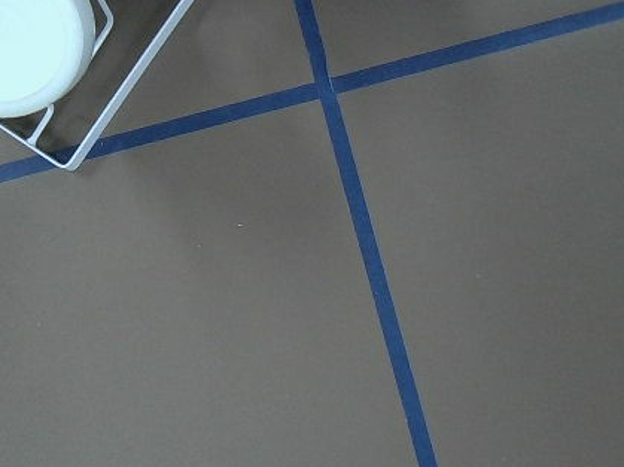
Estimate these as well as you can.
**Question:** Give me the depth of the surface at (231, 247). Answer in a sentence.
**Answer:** From the viewpoint of this photo, the surface at (231, 247) is 15.4 inches away.

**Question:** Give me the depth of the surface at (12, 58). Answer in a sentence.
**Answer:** From the viewpoint of this photo, the surface at (12, 58) is 9.2 inches away.

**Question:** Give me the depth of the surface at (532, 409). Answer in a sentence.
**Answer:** From the viewpoint of this photo, the surface at (532, 409) is 15.6 inches away.

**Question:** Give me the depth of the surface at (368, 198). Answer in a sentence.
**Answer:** From the viewpoint of this photo, the surface at (368, 198) is 15.5 inches away.

